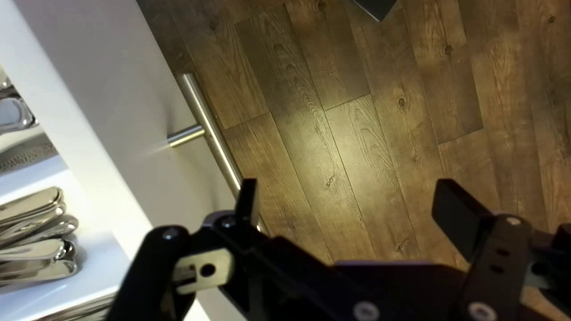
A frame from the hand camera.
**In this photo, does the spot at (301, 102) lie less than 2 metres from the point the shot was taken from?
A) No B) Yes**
B

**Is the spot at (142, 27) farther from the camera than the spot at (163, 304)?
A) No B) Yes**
B

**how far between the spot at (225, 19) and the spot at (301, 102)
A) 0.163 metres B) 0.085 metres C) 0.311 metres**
C

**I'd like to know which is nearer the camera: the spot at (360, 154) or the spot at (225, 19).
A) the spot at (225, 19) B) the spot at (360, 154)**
A

